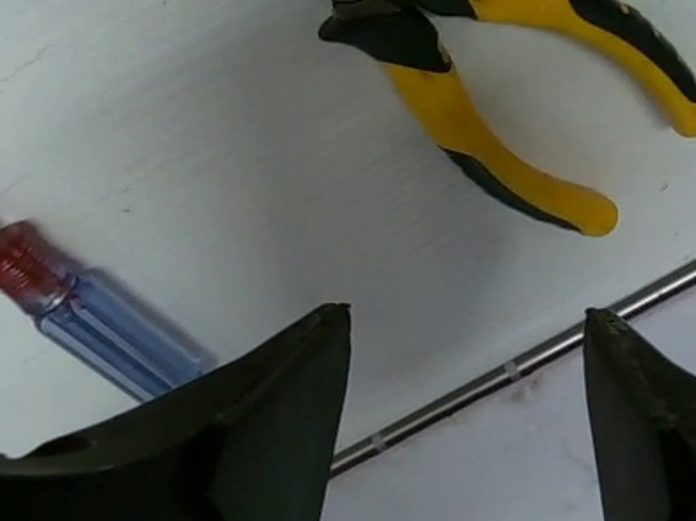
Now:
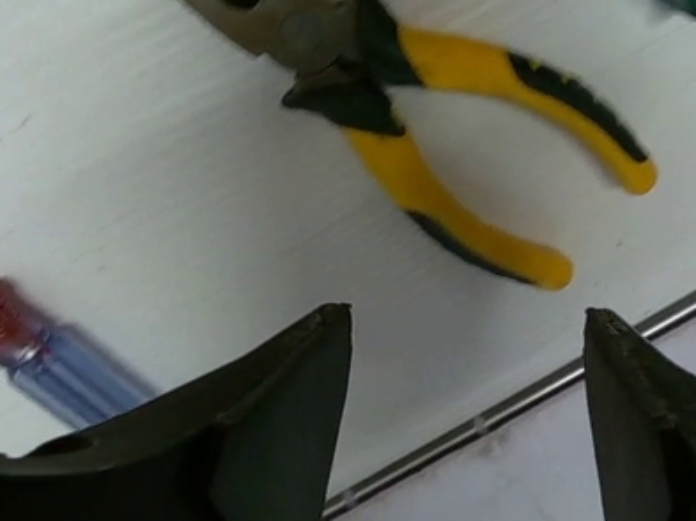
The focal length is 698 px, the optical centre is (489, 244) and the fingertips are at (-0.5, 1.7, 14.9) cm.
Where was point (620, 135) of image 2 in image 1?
[678, 74]
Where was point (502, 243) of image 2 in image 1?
[545, 187]
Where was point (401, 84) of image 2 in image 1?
[447, 14]
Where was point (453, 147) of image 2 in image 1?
[498, 83]
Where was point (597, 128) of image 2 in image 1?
[654, 66]
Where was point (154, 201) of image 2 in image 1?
[183, 138]
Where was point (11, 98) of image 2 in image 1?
[26, 26]
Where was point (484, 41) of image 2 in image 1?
out of view
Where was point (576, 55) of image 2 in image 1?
out of view
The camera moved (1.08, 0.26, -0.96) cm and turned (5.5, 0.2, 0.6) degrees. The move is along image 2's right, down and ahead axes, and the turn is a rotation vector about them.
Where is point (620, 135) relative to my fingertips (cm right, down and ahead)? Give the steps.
Same point in image 1: (678, 74)
Lens distortion: small
With the camera's turn undone = (678, 74) rotated by (-5.5, -0.2, -0.6) degrees = (671, 142)
Shift in x = 671 − 620 = 51 px
Pixels from centre = 671 − 489 = 182 px
Depth = (focal length × move right − pixels from centre × move ahead) / shift = (698 × 1.08 − 182 × (-0.96)) / 51 = (753.84 − (-174.72)) / 51 = 928.56 / 51 = 18.2 cm
Right of the camera = (x − centre x) × depth / focal length = (620 − 489) × 18.2 / 698 = 3.4 cm
Down from the camera = (y − centre y) × depth / focal length = (135 − 244) × 18.2 / 698 = -2.8 cm
Offset = (right, down, depth) − fingertips = (3.4, -2.8, 18.2) − (-0.5, 1.7, 14.9) = (3.9, -4.5, 3.3) cm
Between the fingers? no
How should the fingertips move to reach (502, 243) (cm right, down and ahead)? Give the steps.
Same point in image 1: (545, 187)
Lens distortion: small
With the camera's turn undone = (545, 187) rotated by (-5.5, -0.2, -0.6) degrees = (542, 254)
Shift in x = 542 − 502 = 40 px
Pixels from centre = 542 − 489 = 53 px
Depth = (focal length × move right − pixels from centre × move ahead) / shift = (698 × 1.08 − 53 × (-0.96)) / 40 = (753.84 − (-50.88)) / 40 = 804.72 / 40 = 20.1 cm
Right of the camera = (x − centre x) × depth / focal length = (502 − 489) × 20.1 / 698 = 0.4 cm
Down from the camera = (y − centre y) × depth / focal length = (243 − 244) × 20.1 / 698 = 0.0 cm
Offset = (right, down, depth) − fingertips = (0.4, 0.0, 20.1) − (-0.5, 1.7, 14.9) = (0.9, -1.7, 5.2) cm
Between the fingers? no
